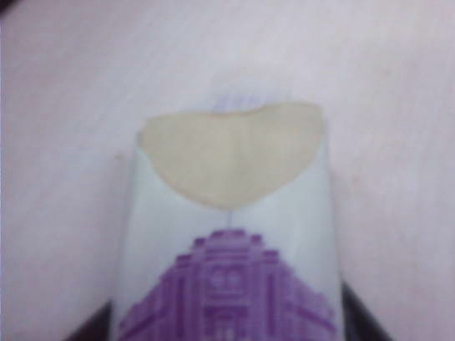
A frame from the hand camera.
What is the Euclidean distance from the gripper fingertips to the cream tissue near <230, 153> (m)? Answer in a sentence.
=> The gap between the jaw tips and the cream tissue near <230, 153> is about 0.035 metres.
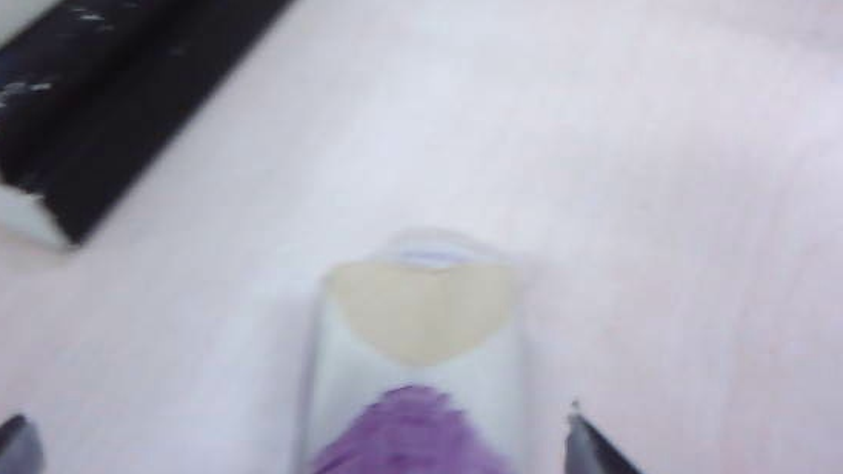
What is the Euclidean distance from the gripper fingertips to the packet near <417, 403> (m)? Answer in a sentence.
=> The gap between the jaw tips and the packet near <417, 403> is about 0.075 metres.
